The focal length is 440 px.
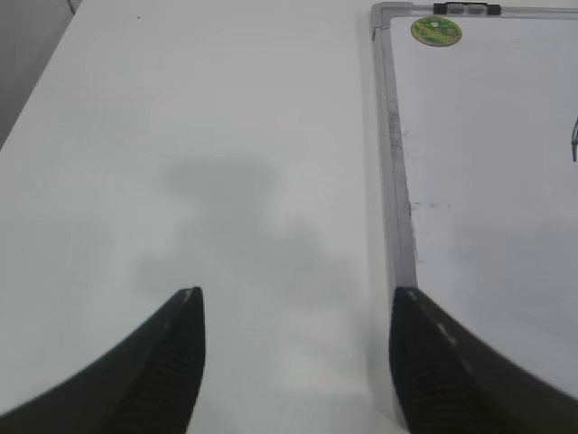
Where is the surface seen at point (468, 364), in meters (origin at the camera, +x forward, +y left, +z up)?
(0.080, -0.032, -0.029)

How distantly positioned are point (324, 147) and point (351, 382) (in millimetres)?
205

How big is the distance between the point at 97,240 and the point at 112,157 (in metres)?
0.085

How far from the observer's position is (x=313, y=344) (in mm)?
309

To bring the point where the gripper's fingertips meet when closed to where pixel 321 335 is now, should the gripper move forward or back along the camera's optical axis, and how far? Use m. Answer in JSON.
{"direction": "forward", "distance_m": 0.192}

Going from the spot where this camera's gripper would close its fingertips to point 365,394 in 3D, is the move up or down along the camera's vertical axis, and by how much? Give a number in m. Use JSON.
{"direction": "down", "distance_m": 0.093}

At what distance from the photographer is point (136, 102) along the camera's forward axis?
442mm

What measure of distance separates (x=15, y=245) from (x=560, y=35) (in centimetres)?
57.7

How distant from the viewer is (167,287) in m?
0.332

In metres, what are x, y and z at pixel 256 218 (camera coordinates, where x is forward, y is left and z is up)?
(0.367, 0.027, -0.013)

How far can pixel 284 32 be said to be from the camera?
0.506 metres

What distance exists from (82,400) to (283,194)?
314 mm

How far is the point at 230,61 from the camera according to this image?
47.7 cm

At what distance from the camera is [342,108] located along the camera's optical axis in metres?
0.438

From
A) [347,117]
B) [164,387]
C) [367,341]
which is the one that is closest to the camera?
[164,387]

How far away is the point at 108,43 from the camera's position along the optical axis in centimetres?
49.3

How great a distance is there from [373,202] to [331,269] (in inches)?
2.89

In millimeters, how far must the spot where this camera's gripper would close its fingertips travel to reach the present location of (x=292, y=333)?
203

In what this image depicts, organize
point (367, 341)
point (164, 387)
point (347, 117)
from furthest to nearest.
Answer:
point (347, 117) > point (367, 341) > point (164, 387)

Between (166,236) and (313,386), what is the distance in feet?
0.529

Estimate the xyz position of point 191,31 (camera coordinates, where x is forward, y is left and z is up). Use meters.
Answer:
(0.507, 0.111, 0.194)

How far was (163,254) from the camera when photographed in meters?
0.348

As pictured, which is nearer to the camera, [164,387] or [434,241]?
[164,387]

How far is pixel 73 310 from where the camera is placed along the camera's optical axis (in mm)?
322

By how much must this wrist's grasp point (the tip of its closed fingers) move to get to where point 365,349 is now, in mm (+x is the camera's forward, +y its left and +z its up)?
(187, -50, -70)

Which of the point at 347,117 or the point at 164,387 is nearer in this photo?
the point at 164,387

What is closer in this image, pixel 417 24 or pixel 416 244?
pixel 416 244
